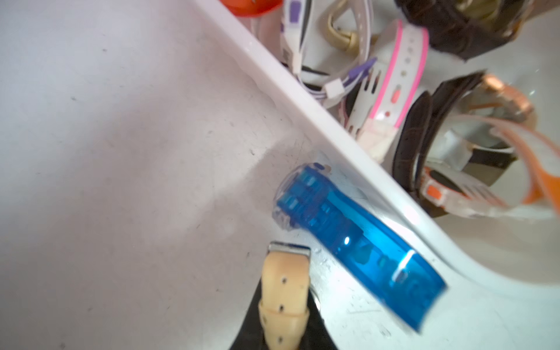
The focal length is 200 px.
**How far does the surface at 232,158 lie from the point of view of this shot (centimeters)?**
About 12.8 centimeters

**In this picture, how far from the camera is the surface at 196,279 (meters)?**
About 0.125 meters

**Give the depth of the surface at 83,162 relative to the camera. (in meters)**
About 0.128 meters

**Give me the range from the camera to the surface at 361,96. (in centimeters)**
About 9.2 centimeters

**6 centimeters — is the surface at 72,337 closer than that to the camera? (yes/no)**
No

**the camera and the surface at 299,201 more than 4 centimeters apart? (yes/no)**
Yes

